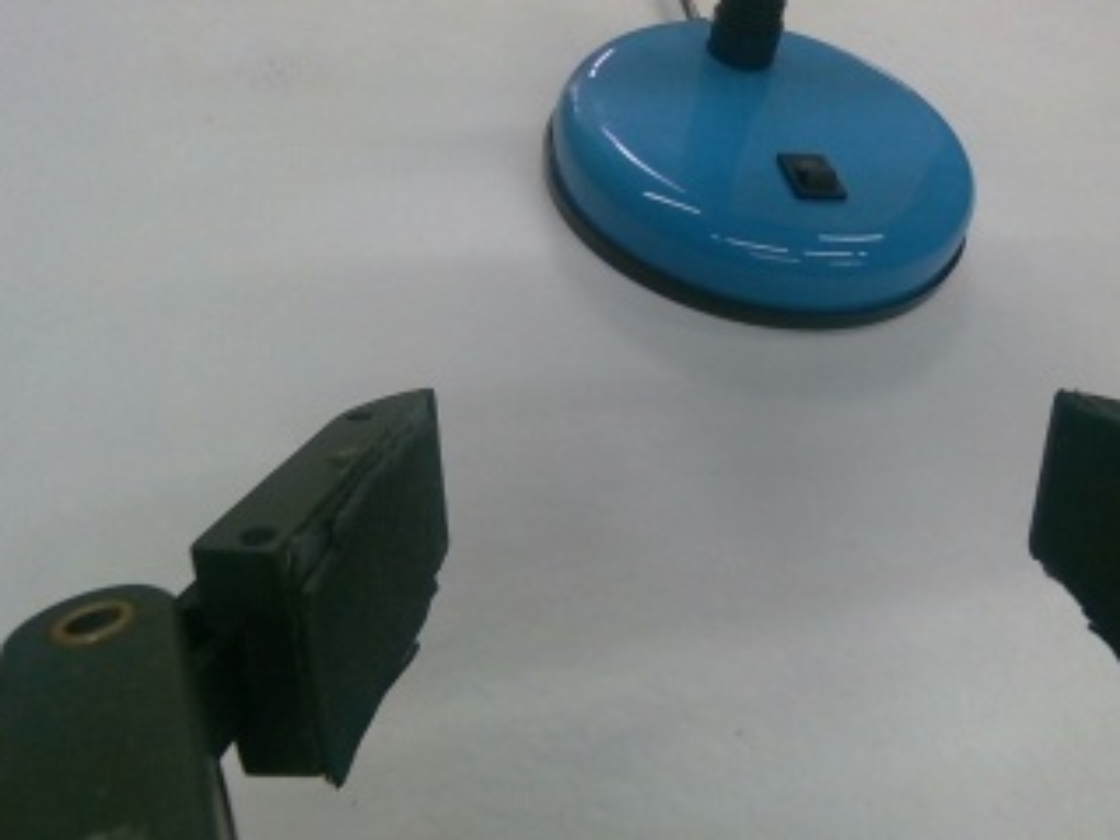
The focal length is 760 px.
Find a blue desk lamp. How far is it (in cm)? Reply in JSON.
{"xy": [761, 183], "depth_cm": 21.8}
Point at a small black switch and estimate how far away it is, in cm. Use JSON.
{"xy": [806, 169], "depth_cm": 22.1}
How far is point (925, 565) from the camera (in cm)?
17.3
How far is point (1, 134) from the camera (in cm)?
21.6
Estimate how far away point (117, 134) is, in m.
0.224
